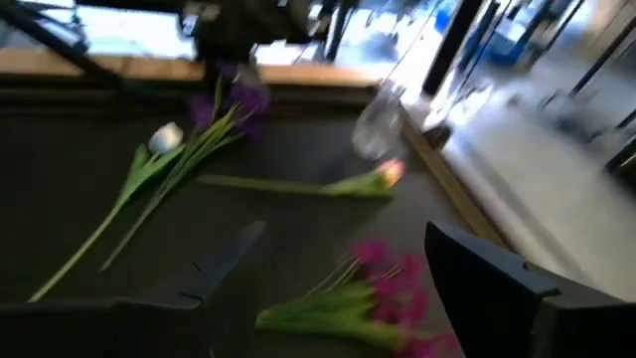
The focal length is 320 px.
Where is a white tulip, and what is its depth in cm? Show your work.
Pixel: (166, 138)
Opposite edges: (157, 131), (174, 148)
Apparent span = sqrt((174 - 157)^2 + (148 - 131)^2) = 24 px
Physical span ≈ 3.6 cm
Distance = focal length * physical span / apparent span = 320 * 3.6 / 24 = 48.0 cm
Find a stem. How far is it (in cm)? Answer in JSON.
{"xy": [63, 271], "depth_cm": 32.9}
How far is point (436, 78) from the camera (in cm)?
248.9
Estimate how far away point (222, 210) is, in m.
0.43
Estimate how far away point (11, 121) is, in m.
0.46
